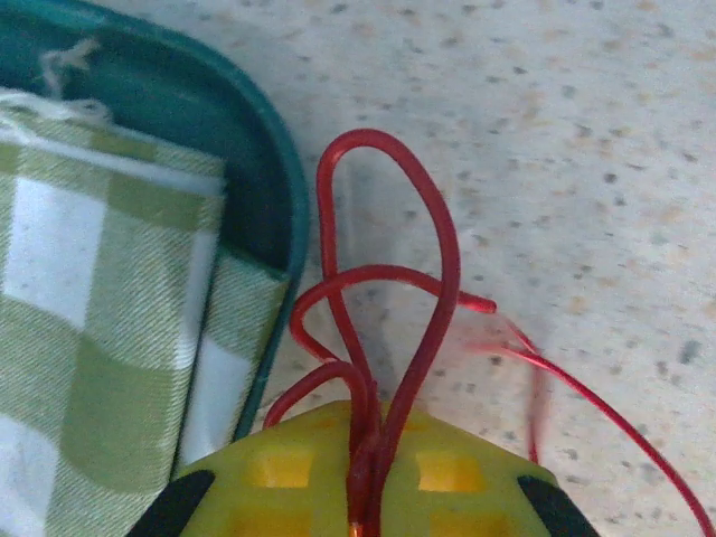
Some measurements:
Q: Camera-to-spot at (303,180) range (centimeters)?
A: 8.8 centimeters
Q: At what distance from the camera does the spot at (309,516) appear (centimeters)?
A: 5.5 centimeters
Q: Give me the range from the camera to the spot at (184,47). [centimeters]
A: 8.5 centimeters
